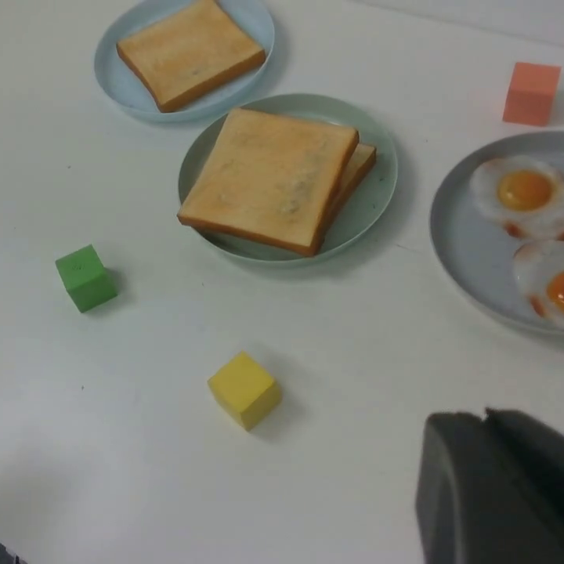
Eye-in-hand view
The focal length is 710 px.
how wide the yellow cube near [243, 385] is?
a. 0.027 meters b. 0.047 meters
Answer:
b
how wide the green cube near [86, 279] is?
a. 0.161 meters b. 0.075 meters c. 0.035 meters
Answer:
c
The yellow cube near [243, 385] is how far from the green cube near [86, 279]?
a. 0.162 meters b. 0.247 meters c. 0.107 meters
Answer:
a
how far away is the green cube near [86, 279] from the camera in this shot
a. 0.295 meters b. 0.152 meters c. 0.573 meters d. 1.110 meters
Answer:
c
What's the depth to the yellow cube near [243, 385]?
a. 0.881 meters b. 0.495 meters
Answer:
b
